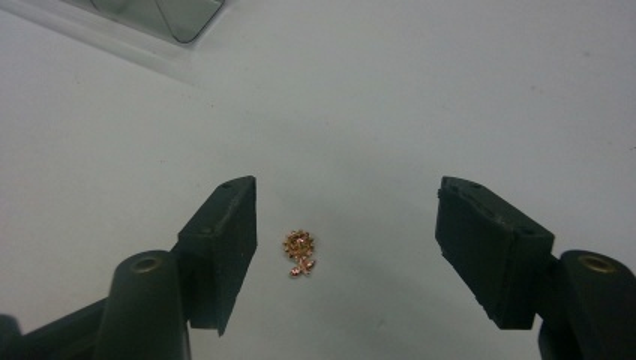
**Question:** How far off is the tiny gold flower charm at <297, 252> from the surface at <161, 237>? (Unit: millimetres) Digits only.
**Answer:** 68

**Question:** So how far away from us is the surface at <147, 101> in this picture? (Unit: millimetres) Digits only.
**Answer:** 194

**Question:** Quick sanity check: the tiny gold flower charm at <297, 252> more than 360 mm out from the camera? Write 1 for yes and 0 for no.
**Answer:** 0

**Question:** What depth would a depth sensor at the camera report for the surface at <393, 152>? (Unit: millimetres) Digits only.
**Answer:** 182

